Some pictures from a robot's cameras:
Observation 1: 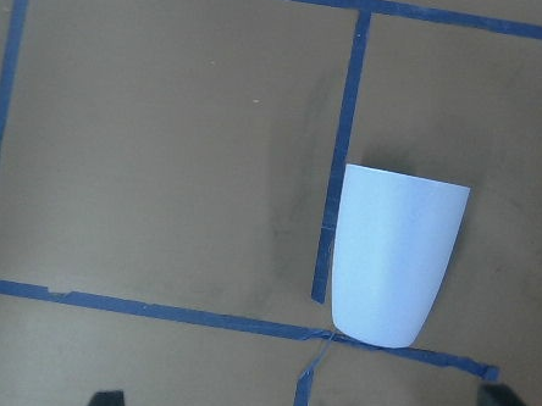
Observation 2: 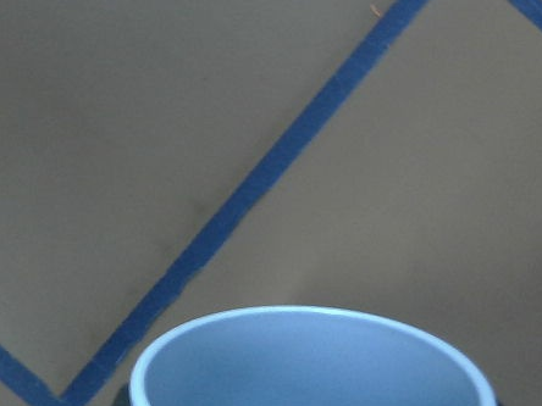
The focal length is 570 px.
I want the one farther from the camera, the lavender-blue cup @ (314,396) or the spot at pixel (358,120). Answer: the spot at pixel (358,120)
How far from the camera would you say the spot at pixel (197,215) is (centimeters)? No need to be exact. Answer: 22 centimetres
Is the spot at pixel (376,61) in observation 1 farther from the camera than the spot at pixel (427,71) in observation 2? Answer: yep
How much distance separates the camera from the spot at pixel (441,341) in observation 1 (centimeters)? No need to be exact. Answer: 41 centimetres
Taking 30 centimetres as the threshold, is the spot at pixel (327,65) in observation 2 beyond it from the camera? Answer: nope
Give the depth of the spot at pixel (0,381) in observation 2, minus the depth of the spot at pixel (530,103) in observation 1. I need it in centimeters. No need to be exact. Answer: -20 centimetres
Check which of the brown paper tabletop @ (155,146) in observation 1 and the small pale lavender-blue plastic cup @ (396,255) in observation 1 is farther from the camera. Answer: the brown paper tabletop
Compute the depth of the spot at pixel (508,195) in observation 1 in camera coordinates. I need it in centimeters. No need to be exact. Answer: 41 centimetres
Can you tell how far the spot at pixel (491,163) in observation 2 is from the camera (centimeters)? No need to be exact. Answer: 23 centimetres
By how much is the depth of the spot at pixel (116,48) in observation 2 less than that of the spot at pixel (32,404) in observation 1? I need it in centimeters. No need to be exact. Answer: 18 centimetres
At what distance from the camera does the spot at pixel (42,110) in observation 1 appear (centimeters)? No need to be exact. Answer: 40 centimetres
